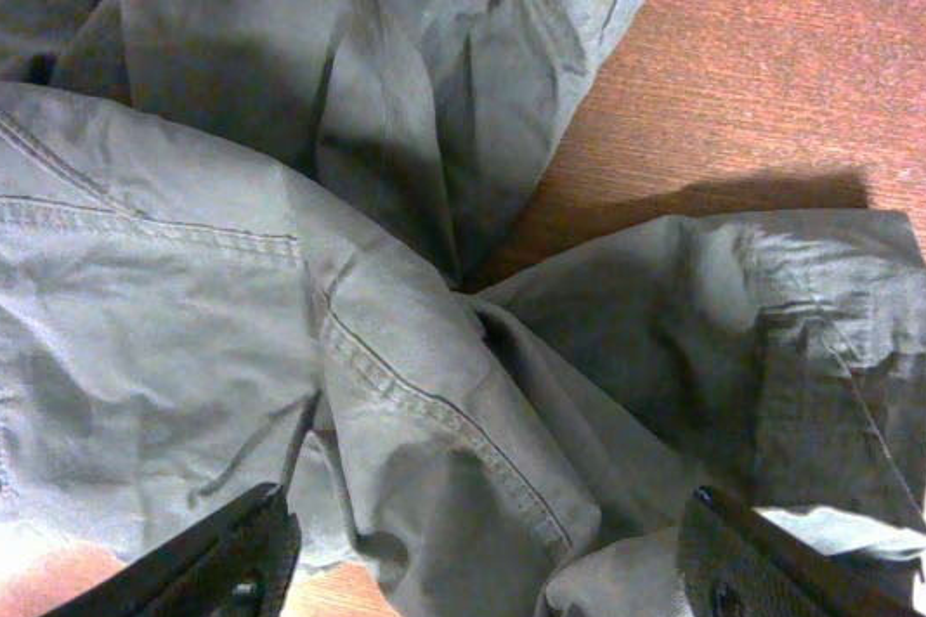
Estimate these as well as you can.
Q: how much to move the arm left or right and up or down so it lines up with the cloth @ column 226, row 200
A: Left by 8.7 centimeters, then up by 2.7 centimeters
Q: Given the gripper's current pointing direction, how far ahead of the fingertips is the cloth?
A: 11.2 centimeters
